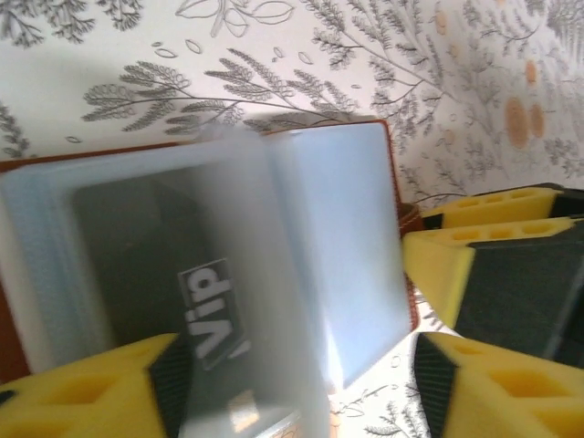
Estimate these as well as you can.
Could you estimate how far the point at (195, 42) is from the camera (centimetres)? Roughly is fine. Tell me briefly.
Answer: In camera coordinates, the point at (195, 42) has a depth of 12 cm.
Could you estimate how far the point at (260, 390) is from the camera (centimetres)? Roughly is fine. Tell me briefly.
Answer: In camera coordinates, the point at (260, 390) has a depth of 11 cm.
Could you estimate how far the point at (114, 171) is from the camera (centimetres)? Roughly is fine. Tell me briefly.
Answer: In camera coordinates, the point at (114, 171) has a depth of 9 cm.
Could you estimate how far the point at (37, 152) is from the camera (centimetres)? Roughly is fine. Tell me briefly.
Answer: In camera coordinates, the point at (37, 152) has a depth of 9 cm.
